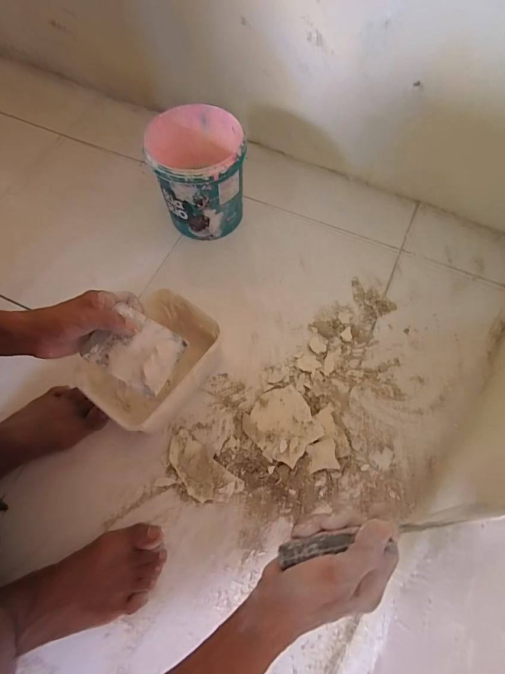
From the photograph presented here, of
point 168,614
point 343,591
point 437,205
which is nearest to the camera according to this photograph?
point 343,591

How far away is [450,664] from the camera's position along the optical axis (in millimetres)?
258

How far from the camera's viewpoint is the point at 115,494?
0.505 m

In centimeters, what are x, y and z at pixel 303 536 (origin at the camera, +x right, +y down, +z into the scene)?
(4.6, 18.0, 30.9)

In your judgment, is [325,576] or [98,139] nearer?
[325,576]

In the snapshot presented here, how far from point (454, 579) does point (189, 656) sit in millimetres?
248

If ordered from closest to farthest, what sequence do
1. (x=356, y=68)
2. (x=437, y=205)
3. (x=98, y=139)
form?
(x=356, y=68)
(x=437, y=205)
(x=98, y=139)

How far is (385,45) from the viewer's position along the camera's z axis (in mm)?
551

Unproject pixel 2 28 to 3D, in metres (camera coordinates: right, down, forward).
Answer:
(-0.663, -0.816, 0.945)

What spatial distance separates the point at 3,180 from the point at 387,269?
3.271 ft

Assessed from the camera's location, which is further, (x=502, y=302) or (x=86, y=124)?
(x=86, y=124)

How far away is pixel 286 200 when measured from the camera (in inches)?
29.51

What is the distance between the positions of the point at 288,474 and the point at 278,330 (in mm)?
239

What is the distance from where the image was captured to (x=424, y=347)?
58.6cm

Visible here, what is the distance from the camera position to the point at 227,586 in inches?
17.85

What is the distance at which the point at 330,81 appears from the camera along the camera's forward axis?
2.127ft

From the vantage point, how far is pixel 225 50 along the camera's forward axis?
2.284ft

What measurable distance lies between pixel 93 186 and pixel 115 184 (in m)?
0.065

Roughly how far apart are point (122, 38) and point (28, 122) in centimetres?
31.7

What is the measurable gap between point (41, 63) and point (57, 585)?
122.8 centimetres

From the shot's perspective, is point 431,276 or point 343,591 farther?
point 431,276

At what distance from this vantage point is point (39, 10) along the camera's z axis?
2.775 feet

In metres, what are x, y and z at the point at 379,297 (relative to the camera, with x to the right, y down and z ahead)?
(0.228, -0.071, 0.624)
